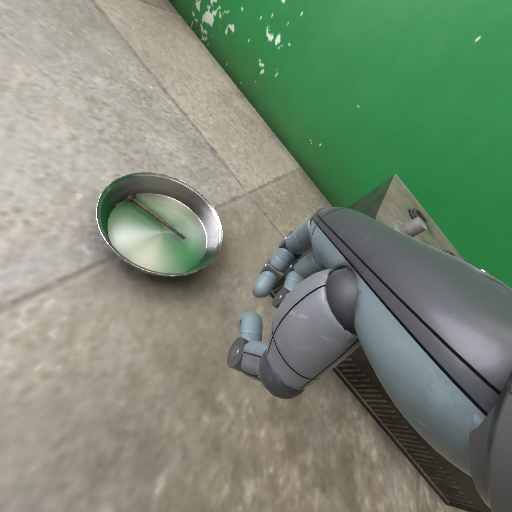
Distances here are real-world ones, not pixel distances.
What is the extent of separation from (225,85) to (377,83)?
1.253 feet

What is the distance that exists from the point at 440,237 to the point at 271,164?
388 millimetres

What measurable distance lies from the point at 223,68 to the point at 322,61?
295 mm

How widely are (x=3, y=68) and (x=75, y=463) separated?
46.5 cm

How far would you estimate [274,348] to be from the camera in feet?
0.336

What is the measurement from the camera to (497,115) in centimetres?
41.0

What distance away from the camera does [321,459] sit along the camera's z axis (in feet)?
0.993

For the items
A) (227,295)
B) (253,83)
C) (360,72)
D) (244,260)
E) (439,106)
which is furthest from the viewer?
(253,83)

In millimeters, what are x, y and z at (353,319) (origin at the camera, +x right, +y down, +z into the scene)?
(35, 23, 80)

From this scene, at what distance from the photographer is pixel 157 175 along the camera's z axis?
0.999 ft

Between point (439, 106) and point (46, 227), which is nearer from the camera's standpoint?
point (46, 227)

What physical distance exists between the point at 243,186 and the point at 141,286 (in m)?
0.289

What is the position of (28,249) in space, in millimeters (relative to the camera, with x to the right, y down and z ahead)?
(-230, -7, 225)

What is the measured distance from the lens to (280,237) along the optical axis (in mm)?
460

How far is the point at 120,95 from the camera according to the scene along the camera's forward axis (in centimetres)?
38.3

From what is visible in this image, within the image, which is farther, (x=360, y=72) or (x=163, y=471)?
(x=360, y=72)

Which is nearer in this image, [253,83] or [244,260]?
[244,260]

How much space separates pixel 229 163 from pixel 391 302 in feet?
1.532

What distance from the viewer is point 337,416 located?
0.347m

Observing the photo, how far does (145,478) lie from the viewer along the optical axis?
0.202 m

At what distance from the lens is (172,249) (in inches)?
11.82

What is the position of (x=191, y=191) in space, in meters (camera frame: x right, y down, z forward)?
(-0.095, -0.095, 0.330)

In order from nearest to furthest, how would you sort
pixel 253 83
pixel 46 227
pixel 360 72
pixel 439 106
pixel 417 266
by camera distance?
pixel 417 266 < pixel 46 227 < pixel 439 106 < pixel 360 72 < pixel 253 83
